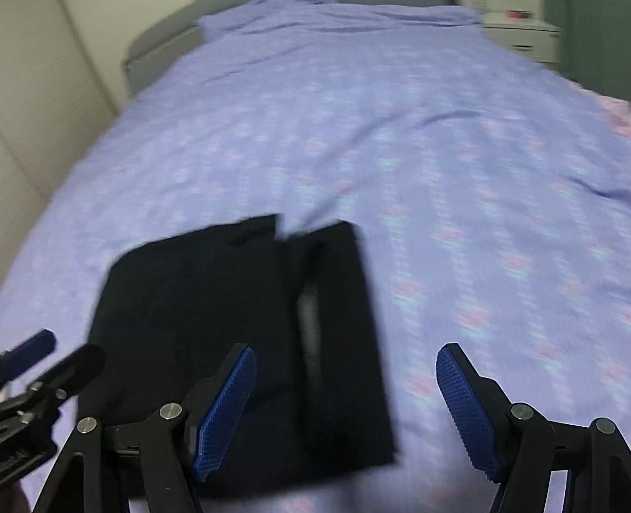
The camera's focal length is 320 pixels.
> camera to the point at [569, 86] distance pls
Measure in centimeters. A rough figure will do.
Looks like 39 cm.
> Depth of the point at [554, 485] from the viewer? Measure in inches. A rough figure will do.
The camera is 5 in from the point at [554, 485].
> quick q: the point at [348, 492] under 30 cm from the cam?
yep
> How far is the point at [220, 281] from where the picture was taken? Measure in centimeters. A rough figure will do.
That's 31 cm.
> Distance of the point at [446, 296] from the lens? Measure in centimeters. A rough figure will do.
That's 24 cm.
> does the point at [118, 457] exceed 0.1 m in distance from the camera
nope
